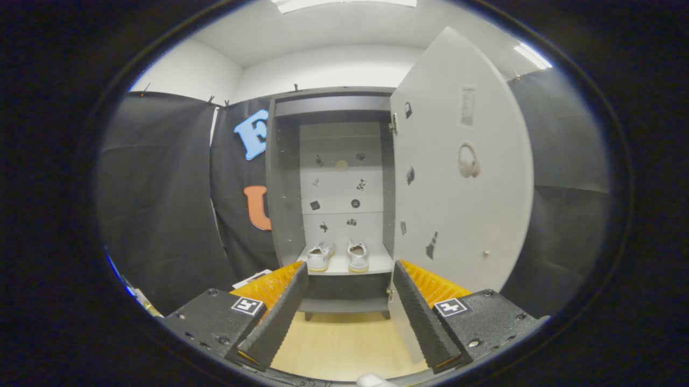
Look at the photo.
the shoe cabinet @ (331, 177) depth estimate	28.5in
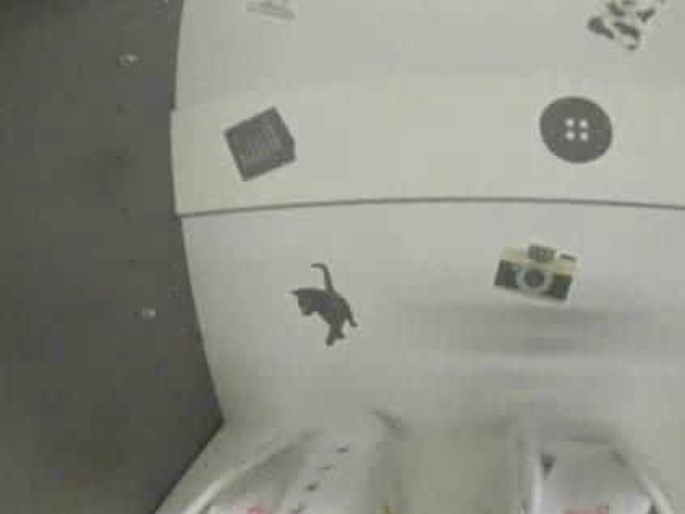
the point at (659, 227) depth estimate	9.5in
